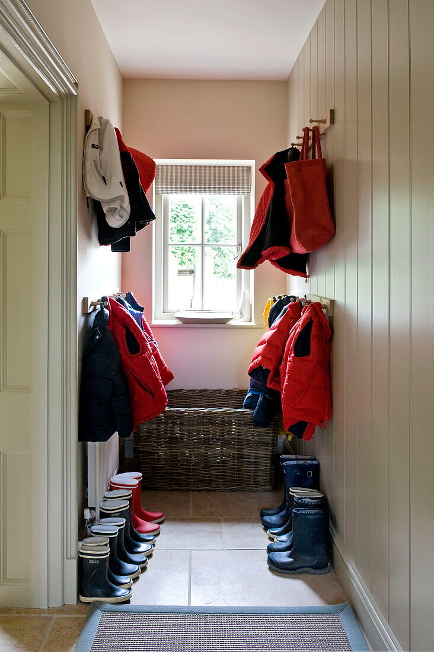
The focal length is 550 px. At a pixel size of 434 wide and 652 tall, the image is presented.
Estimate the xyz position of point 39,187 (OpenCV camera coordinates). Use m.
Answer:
(-0.67, -0.52, 2.07)

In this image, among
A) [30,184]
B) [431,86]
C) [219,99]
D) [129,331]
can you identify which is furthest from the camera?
[219,99]

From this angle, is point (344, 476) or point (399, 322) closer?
point (399, 322)

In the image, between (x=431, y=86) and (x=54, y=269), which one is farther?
(x=54, y=269)

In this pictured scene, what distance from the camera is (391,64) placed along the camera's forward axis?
165cm

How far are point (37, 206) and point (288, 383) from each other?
126 cm

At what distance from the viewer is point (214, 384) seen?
3750mm

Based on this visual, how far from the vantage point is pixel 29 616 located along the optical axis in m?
2.05

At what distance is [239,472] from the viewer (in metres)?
3.21

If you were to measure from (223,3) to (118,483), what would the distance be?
2.35m

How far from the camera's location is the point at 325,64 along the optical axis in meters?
2.53

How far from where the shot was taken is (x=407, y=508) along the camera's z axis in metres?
1.54

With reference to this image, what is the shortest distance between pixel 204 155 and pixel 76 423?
2154 millimetres

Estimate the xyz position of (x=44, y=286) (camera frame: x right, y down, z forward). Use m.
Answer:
(-0.65, -0.15, 2.09)

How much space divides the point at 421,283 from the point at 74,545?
162 cm

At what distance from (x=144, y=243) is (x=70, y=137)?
5.29 feet

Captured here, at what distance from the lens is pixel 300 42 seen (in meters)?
3.04

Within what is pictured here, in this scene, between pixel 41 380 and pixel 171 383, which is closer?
pixel 41 380

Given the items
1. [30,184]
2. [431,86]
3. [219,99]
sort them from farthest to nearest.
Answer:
[219,99] → [30,184] → [431,86]

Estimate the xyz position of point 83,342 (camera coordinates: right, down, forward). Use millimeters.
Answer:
(-574, 70, 2377)

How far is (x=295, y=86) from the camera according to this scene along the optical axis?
333cm

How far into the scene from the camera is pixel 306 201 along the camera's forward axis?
7.93 feet

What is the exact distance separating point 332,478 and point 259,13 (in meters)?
2.25
